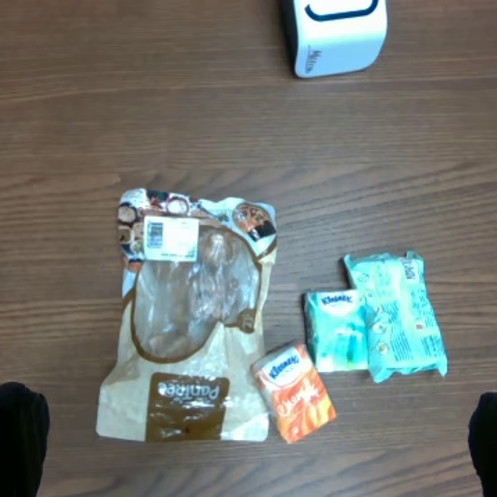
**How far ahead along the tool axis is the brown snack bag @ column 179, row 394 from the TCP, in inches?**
9.0 in.

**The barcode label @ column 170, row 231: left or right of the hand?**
Left.

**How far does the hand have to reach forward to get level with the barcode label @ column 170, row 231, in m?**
0.306 m.

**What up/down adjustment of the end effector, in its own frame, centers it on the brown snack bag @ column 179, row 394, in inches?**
8.5 in down.

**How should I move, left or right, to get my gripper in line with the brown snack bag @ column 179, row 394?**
Left.

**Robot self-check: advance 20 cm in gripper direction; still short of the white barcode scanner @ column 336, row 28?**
Yes.

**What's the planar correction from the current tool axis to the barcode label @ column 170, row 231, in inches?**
3.1 in left, then 3.6 in down.

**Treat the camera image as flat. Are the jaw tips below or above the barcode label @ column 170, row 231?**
Below.

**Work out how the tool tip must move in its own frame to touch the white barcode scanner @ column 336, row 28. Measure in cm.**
7.3 cm right, then 7.5 cm up, then 39.8 cm forward.

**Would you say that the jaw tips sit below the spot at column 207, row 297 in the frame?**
Yes.

